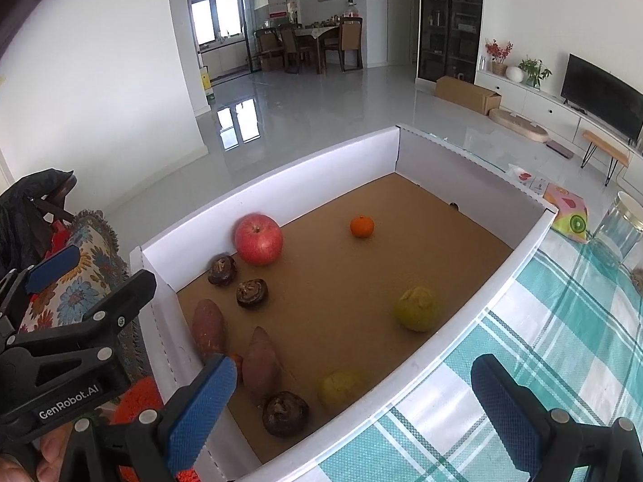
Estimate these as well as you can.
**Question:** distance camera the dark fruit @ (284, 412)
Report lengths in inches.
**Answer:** 9.3 inches

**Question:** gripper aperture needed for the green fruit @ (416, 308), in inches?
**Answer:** 1.9 inches

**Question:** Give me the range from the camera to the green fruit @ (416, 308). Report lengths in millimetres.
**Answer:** 289 millimetres

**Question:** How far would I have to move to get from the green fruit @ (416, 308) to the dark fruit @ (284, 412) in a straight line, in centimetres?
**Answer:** 17.2 centimetres

